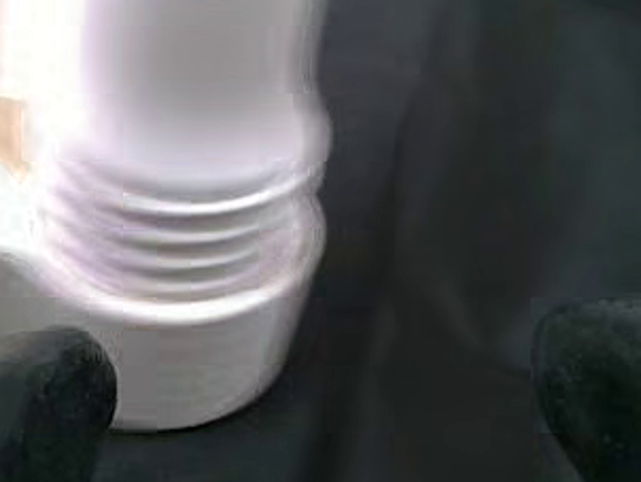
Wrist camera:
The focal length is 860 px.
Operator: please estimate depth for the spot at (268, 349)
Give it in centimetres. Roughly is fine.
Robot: I'd say 18 centimetres.
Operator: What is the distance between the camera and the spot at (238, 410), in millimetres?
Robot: Maybe 192 millimetres.
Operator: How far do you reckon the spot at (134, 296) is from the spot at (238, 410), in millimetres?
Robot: 50 millimetres or so.
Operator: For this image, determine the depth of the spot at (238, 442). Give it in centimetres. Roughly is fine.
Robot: 19 centimetres.
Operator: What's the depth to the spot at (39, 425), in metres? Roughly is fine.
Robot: 0.08 metres from the camera.
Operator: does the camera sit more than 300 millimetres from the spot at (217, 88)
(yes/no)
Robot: No.
